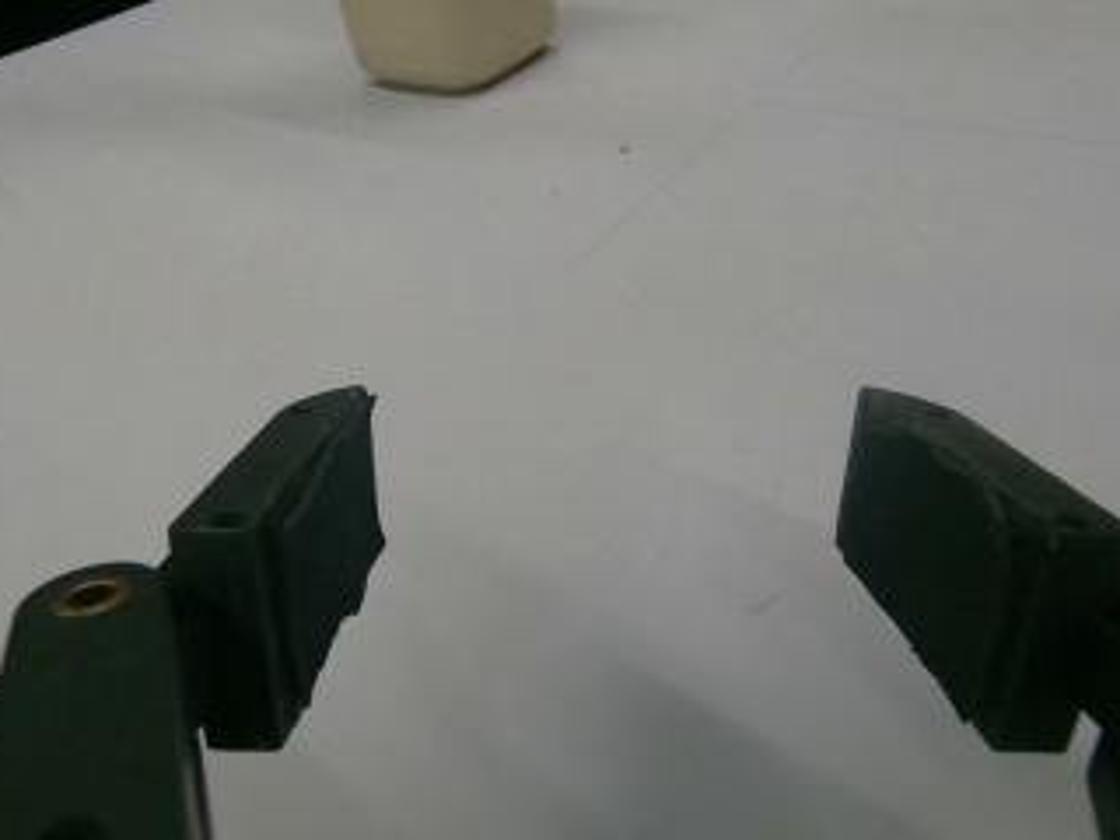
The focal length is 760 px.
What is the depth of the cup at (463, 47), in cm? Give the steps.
Physical span ~ 9.1 cm
Endpoints: (351, 47), (547, 47)
Apparent span = 547 - 351 = 196 px
Depth = focal length * physical span / apparent span = 760 * 9.1 / 196 = 35.3 cm
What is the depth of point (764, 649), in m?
0.132
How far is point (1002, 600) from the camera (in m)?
0.071
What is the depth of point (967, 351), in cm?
17.8
